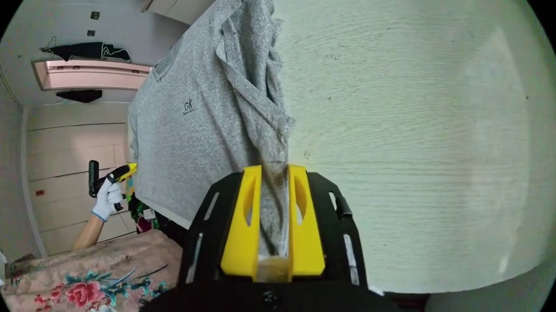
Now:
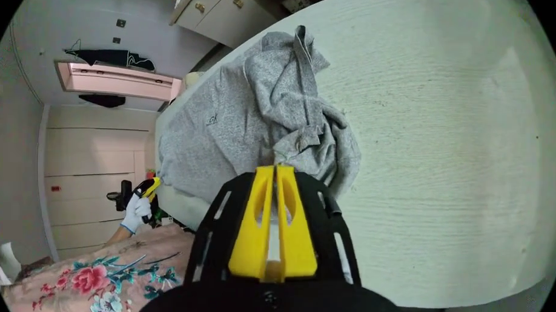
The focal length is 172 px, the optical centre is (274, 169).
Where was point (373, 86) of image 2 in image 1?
[324, 40]
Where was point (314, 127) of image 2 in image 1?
moved
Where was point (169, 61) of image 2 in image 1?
[144, 50]
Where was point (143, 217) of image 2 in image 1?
[116, 205]
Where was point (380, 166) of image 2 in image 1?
[335, 126]
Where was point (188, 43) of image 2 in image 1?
[162, 29]
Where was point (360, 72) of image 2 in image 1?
[310, 28]
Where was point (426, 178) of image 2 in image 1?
[391, 137]
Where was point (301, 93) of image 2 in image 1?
moved
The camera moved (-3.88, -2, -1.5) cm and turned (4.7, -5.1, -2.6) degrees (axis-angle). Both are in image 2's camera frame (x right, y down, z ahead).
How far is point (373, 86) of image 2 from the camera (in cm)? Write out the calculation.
Match in image 1: (324, 40)
Lens distortion: too large to triangulate
Depth ≈ 14.8 cm
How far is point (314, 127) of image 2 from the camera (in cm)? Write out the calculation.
Match in image 1: it moved, so can't triangulate
Depth ≈ 16.5 cm
